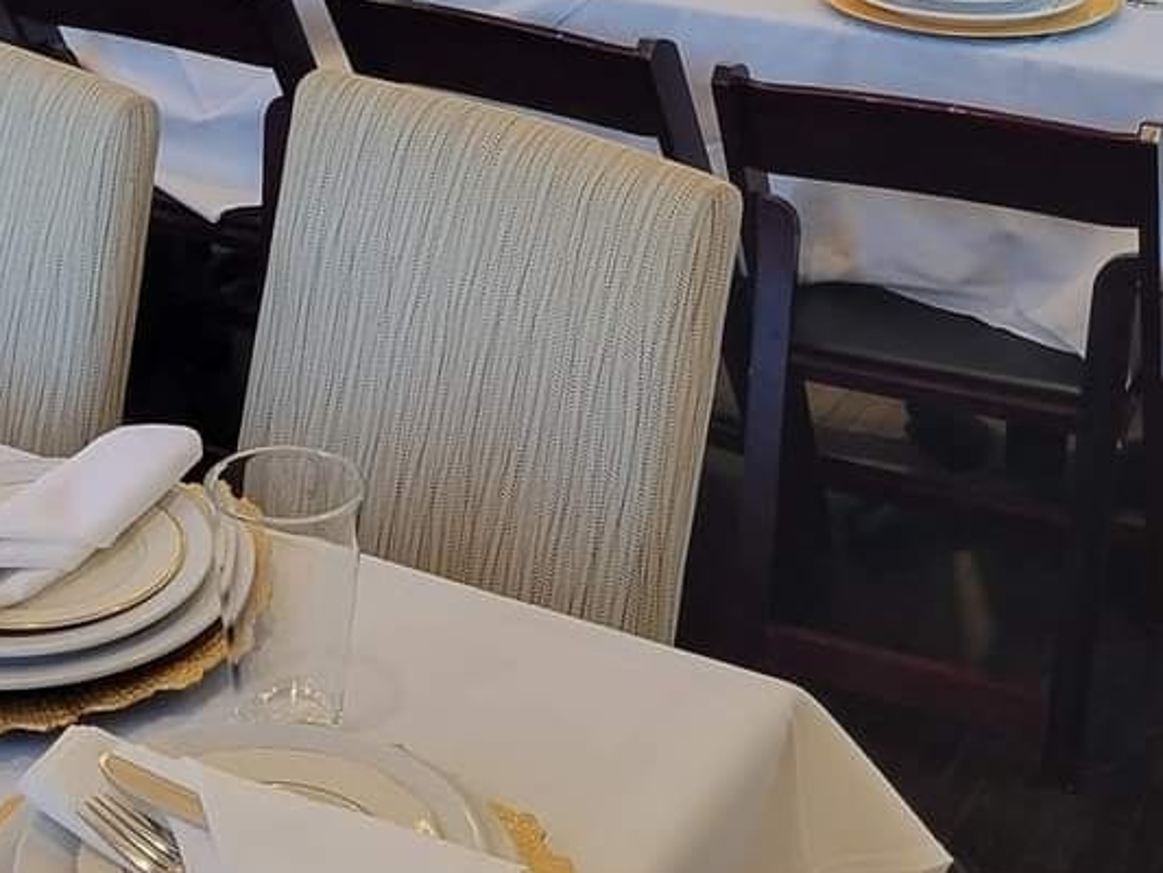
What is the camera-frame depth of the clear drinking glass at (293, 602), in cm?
127.0
